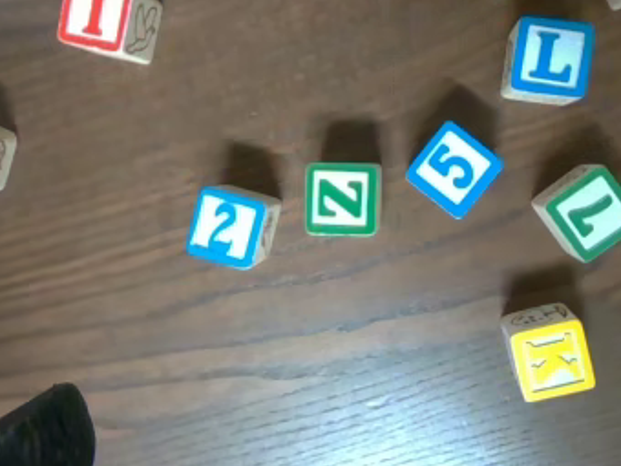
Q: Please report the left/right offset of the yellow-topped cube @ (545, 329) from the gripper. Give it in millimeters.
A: 70mm right
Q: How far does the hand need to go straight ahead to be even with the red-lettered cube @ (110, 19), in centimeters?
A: ~18.9cm
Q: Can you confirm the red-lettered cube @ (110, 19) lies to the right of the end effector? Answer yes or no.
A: no
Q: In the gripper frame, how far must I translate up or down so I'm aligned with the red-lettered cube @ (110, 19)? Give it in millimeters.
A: 38mm up
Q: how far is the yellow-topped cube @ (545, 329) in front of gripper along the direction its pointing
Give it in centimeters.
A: ~13.1cm
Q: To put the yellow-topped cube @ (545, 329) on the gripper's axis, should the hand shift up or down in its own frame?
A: down
